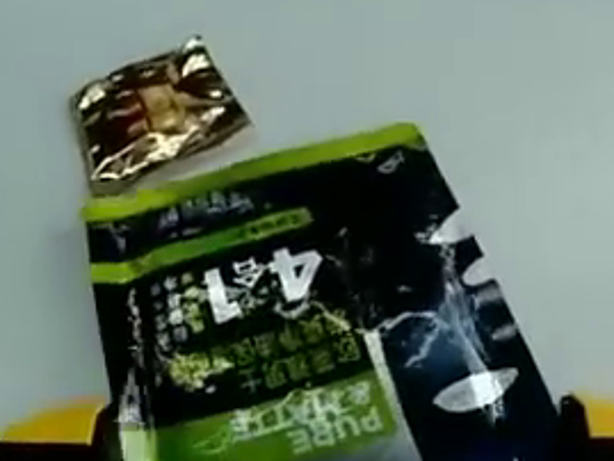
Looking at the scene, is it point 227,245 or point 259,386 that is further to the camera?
point 227,245

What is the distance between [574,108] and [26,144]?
232 mm

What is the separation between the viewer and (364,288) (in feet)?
0.462

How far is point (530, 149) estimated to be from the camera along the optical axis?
0.533 feet

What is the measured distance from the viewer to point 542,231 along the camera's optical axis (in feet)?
0.484

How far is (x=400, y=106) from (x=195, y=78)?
0.278 feet

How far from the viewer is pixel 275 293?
14.2 centimetres

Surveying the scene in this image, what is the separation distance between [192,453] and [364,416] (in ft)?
0.159

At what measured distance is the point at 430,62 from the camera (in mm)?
186

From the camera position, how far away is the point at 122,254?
0.153 m

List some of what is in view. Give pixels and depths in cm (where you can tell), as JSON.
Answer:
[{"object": "white table", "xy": [558, 3], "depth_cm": 20.3}, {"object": "green band", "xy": [293, 425]}, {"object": "small gold sachet", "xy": [158, 110], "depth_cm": 18.3}]

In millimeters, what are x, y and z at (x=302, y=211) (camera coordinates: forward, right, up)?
(155, -1, 6)

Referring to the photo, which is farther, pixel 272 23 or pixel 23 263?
pixel 272 23

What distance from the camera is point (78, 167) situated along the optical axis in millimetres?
174

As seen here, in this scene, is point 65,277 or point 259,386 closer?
point 259,386

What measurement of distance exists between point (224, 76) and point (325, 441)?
0.143 meters

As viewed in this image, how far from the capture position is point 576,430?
8.6 cm

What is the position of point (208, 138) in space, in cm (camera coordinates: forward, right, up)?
(17.4, -3.7, 3.4)
